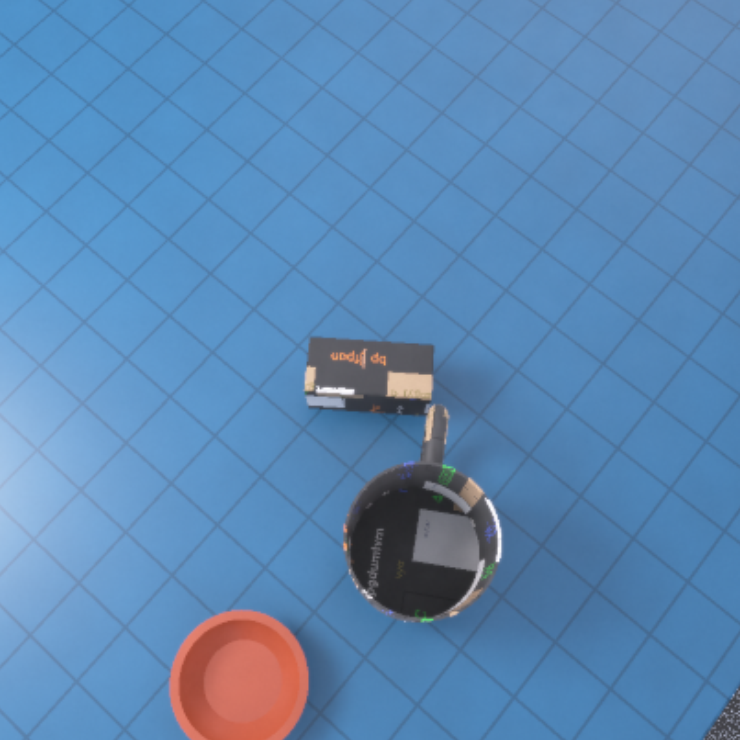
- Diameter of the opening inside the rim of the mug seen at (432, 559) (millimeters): 69
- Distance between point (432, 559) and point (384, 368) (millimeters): 103
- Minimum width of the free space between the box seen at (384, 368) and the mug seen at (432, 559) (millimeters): 4
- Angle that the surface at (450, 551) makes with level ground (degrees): 0
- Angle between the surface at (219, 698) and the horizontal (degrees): 1
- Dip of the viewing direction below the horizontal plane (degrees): 72
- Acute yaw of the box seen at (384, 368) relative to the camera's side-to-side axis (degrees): 4
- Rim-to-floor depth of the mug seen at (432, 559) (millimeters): 62
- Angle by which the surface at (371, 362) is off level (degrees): 0
